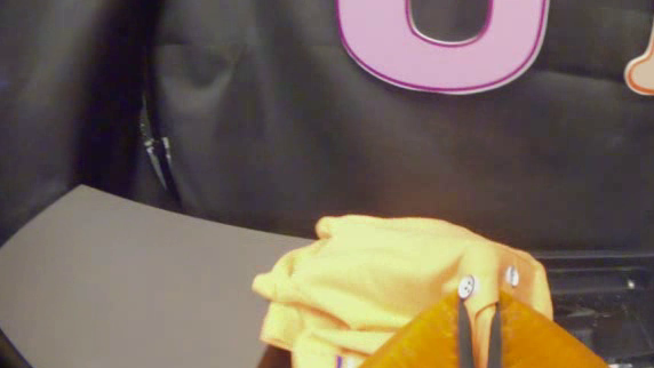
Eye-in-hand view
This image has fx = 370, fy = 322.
### Given the spot at pixel (581, 103) and the black booth wall near (476, 162), return the one farther from the camera.
My answer is the black booth wall near (476, 162).

### Straight-line distance, the spot at pixel (422, 135) to the black booth wall near (476, 162)? Roughly is fine.
Somewhere around 9 centimeters.

### What is the distance between the spot at pixel (460, 80) and the spot at pixel (245, 84), measured point to point? Roughly is fine.
Roughly 34 centimeters in a straight line.

### nearer the camera? the spot at pixel (245, 84) or the spot at pixel (511, 86)
The spot at pixel (511, 86) is the nearer one.

### Depth estimate for the spot at pixel (460, 80), please. Roughly is fine.
About 42 centimeters.

### What's the range from the camera to the spot at pixel (269, 57)? Roughly is fine.
Approximately 54 centimeters.

### How far is the spot at pixel (422, 135) from where the picture was taken? Roughly is fine.
49 centimeters.

### So how far away from us is the spot at pixel (230, 10) in this picture? Roughly is fine.
The camera is 52 centimeters from the spot at pixel (230, 10).

